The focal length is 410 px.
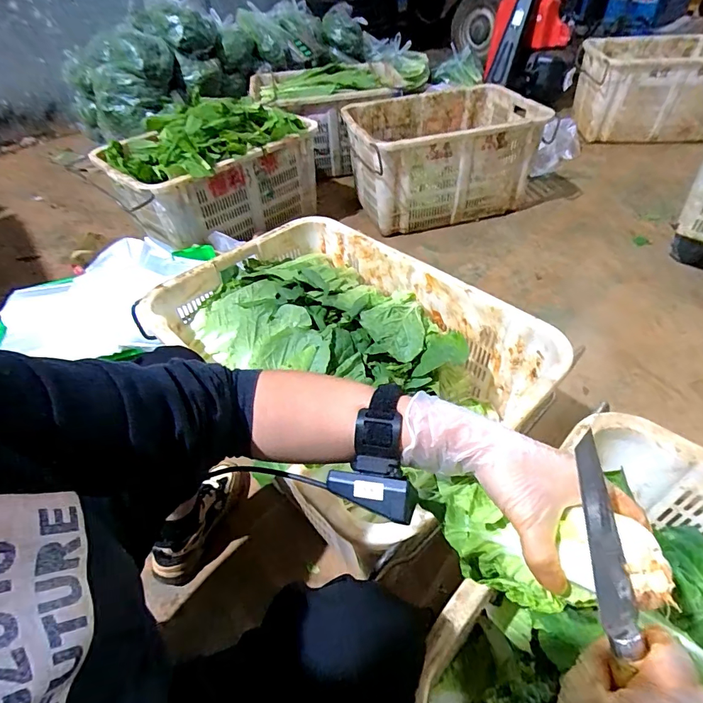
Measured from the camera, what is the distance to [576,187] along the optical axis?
1.790 meters

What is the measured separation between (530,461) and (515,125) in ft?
4.781

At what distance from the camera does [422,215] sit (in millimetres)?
1558

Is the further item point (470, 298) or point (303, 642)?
point (470, 298)

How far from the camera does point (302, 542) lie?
2.700 ft

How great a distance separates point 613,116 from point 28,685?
276.6 centimetres

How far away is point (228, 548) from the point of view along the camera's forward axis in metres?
0.831

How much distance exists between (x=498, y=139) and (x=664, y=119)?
1.259 meters

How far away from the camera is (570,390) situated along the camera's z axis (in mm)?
1042

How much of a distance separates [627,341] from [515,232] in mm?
608

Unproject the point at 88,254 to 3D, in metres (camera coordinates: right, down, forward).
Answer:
(-0.830, -0.307, 1.312)

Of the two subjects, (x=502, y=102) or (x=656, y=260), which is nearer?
(x=656, y=260)

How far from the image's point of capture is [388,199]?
58.52 inches

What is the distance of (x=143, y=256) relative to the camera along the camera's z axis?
1135 mm

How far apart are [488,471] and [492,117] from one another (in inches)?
76.86

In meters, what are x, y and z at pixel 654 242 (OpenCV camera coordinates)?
(1.072, -0.386, 1.470)

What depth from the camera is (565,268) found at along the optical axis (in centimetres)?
139.7

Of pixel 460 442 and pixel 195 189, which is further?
pixel 195 189

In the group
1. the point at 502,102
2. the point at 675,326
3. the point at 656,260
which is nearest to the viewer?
the point at 675,326

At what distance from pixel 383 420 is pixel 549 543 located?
13.5 cm

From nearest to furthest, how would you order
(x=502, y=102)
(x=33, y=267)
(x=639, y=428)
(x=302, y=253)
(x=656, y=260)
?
(x=639, y=428), (x=302, y=253), (x=656, y=260), (x=33, y=267), (x=502, y=102)

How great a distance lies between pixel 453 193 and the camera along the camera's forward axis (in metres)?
1.541

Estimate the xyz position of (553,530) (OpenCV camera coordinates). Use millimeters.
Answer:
(130, 115, 268)
